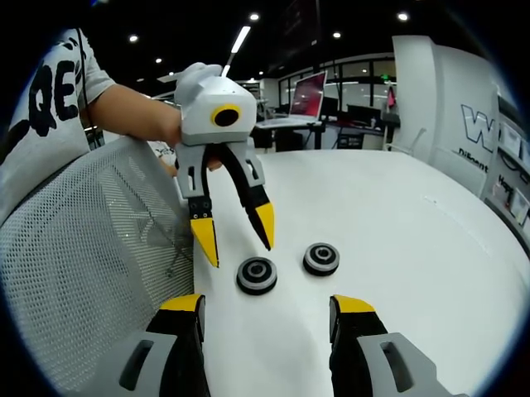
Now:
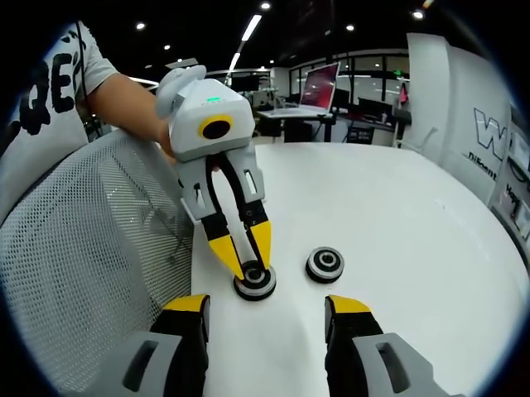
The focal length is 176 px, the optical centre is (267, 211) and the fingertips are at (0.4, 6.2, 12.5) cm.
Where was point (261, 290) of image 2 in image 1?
[263, 284]
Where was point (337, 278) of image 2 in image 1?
[334, 270]
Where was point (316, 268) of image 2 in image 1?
[313, 261]
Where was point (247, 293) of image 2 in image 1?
[249, 286]
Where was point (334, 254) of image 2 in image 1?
[330, 248]
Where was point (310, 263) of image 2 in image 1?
[307, 257]
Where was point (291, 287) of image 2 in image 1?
[290, 281]
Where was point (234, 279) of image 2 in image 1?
[237, 273]
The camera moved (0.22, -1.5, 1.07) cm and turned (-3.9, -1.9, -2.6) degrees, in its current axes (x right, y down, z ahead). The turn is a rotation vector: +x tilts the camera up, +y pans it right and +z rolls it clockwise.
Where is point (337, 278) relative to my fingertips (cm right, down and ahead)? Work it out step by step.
Match in image 1: (334, 270)
Lens distortion: too large to triangulate
Estimated depth ~ 16.9 cm
Right of the camera ~ 7.6 cm
Down from the camera ~ 7.2 cm
From the fingertips = (right, down, depth) - fingertips = (7.6, 7.2, 16.9) - (0.4, 6.2, 12.5) = (7.2, 1.0, 4.4) cm
Between the fingers? no
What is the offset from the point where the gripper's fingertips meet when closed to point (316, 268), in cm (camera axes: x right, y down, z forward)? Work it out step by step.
Match in image 1: (313, 261)
Lens distortion: small
With the camera's turn undone = (313, 261) rotated by (3.9, 1.9, 2.6) degrees = (316, 251)
Disparity in y = 251 - 268 = -17 px
Pixels from centre = 251 - 211 = 40 px
Depth = (focal length * move down - pixels from centre * move ahead) / disparity = (176 * (-1.5) - 40 * 1.07) / (-17) = (-264 - 42.8) / (-17) = -306.8 / (-17) = 18.0 cm
Right of the camera ~ 5.5 cm
Down from the camera ~ 6.3 cm
From the fingertips = (right, down, depth) - fingertips = (5.5, 6.3, 18.0) - (0.4, 6.2, 12.5) = (5.1, 0.1, 5.5) cm
Between the fingers? no
